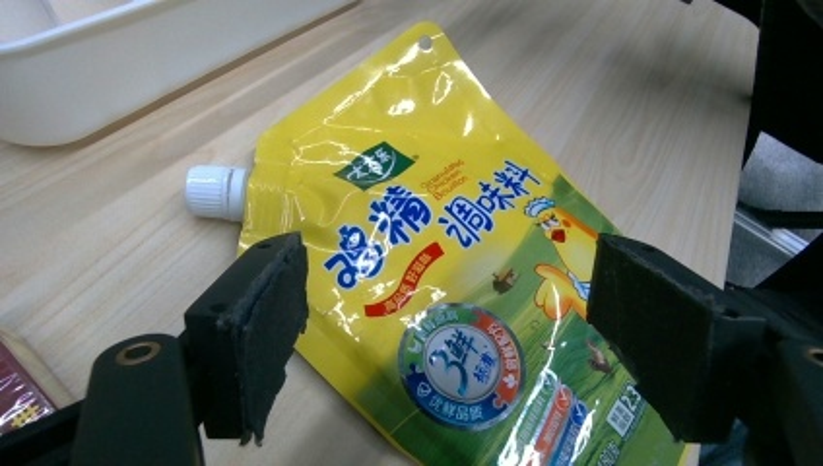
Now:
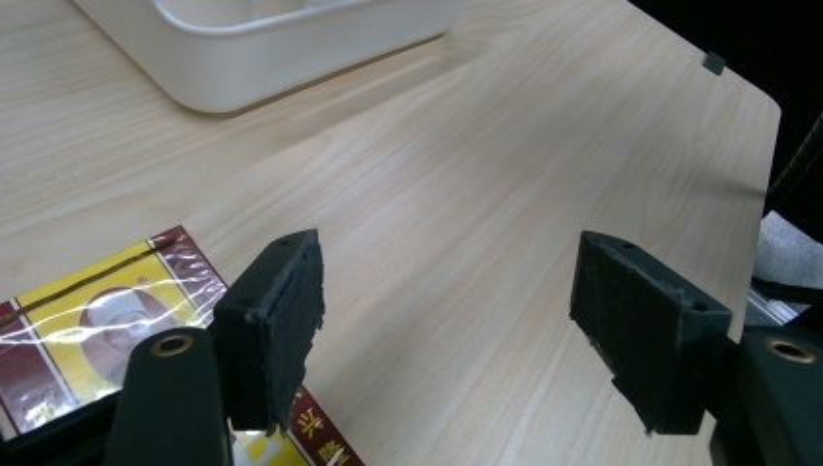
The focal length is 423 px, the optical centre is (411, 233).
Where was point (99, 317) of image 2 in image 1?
out of view
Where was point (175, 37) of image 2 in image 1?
out of view
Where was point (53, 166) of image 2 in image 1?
out of view
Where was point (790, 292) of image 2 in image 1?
[795, 218]
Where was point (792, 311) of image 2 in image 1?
[801, 240]
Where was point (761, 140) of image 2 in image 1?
[740, 72]
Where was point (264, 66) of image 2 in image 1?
[100, 81]
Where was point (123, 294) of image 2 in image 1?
out of view
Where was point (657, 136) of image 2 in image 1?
[617, 86]
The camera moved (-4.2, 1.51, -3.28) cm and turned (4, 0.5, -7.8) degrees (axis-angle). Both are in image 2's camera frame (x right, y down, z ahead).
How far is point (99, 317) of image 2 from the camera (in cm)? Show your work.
Match in image 1: out of view, so can't triangulate
Estimated depth ≈ 11.9 cm
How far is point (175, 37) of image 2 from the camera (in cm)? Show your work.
Match in image 1: out of view, so can't triangulate
Estimated depth ≈ 15.8 cm
